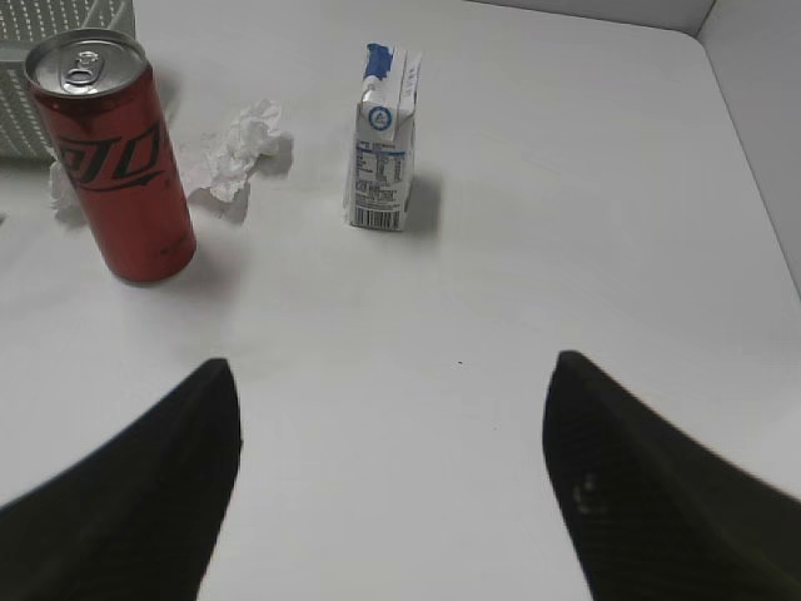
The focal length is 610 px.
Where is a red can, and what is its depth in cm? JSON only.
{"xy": [90, 75], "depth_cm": 27.8}
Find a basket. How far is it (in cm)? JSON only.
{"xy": [29, 21], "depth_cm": 50.6}
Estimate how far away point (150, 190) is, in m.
0.33
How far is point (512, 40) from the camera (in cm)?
59.4
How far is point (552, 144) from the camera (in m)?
0.50
